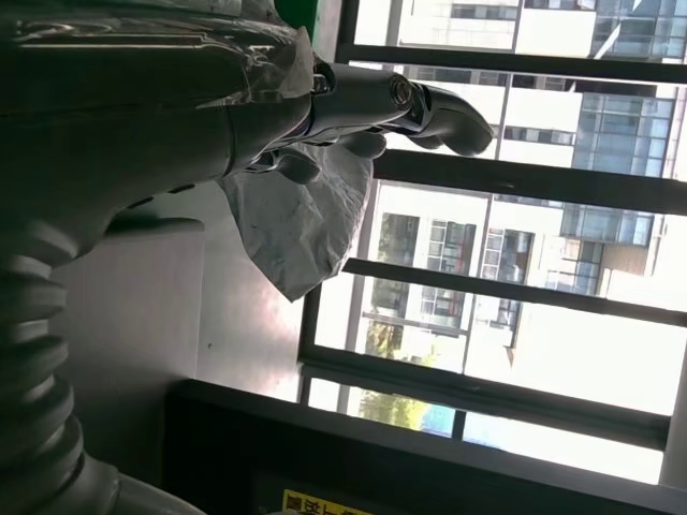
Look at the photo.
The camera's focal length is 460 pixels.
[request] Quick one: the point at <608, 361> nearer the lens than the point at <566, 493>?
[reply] no
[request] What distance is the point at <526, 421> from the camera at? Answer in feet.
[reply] 6.0
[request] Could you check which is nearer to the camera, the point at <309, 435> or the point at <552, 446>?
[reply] point at <309, 435>
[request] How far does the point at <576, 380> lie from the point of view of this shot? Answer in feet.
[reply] 5.9
